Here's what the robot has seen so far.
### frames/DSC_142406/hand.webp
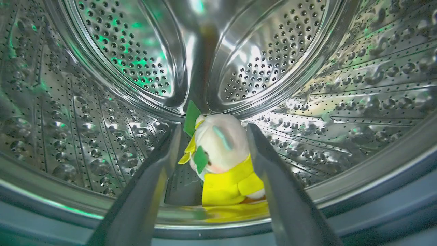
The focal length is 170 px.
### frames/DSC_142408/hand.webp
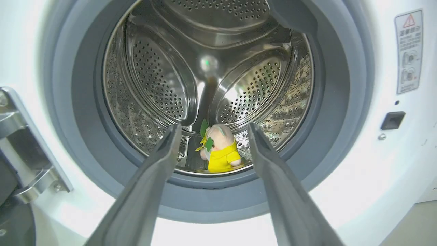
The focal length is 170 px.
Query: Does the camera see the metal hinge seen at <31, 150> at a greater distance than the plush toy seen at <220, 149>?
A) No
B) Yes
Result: A) No
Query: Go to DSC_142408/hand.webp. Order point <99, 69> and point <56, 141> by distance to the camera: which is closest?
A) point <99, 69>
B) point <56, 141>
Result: B) point <56, 141>
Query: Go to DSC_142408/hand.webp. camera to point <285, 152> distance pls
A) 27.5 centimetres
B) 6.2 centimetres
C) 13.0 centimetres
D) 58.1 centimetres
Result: A) 27.5 centimetres
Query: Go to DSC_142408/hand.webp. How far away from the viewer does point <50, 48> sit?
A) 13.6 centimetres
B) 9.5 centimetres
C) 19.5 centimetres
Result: A) 13.6 centimetres
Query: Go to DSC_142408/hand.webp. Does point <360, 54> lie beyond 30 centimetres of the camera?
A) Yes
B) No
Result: B) No
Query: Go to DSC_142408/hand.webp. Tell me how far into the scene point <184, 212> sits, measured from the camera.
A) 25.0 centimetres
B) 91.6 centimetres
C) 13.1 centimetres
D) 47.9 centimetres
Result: A) 25.0 centimetres
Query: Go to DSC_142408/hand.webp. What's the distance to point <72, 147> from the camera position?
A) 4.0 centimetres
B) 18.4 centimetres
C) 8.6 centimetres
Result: B) 18.4 centimetres
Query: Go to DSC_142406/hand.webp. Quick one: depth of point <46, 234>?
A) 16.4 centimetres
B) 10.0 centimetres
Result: B) 10.0 centimetres
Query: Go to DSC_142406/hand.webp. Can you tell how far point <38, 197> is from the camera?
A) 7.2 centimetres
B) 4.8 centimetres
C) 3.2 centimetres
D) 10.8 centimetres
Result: D) 10.8 centimetres
